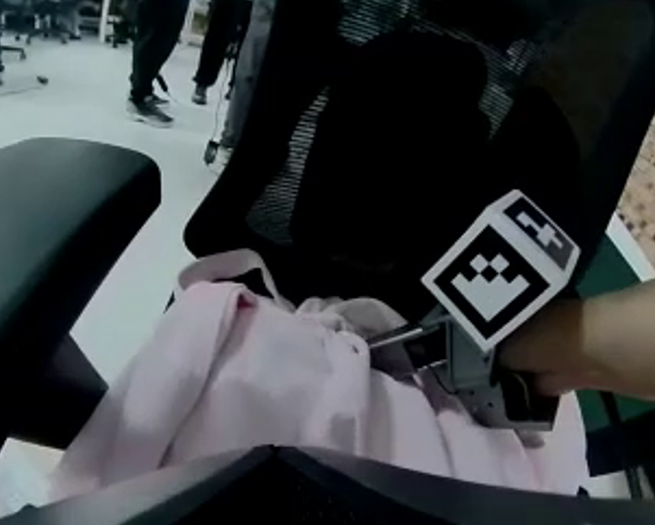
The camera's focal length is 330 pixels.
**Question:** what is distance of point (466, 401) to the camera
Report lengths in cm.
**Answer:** ~24.6 cm.

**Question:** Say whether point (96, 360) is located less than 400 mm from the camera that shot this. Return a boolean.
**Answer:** False

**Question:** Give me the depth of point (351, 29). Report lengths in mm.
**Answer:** ~237 mm.

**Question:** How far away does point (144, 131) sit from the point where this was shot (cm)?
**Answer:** ~147.4 cm.

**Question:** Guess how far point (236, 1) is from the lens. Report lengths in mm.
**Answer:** ~1717 mm.

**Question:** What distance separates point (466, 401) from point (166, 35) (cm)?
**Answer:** ~189.0 cm.

